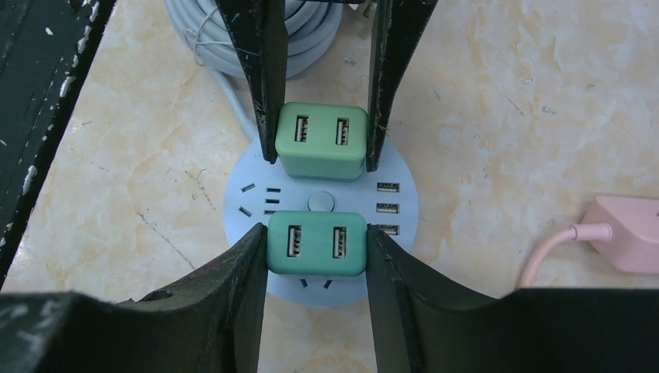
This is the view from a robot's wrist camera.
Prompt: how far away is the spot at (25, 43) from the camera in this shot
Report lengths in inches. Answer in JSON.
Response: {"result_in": 8.6}

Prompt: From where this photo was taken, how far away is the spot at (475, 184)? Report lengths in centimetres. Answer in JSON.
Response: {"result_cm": 22.8}

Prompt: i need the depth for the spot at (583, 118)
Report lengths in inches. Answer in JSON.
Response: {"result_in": 9.4}

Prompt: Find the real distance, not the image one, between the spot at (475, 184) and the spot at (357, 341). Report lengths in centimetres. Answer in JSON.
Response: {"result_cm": 13.0}

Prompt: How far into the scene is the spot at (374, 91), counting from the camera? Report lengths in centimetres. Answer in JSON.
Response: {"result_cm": 12.9}

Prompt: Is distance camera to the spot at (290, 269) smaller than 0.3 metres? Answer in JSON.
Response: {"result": true}

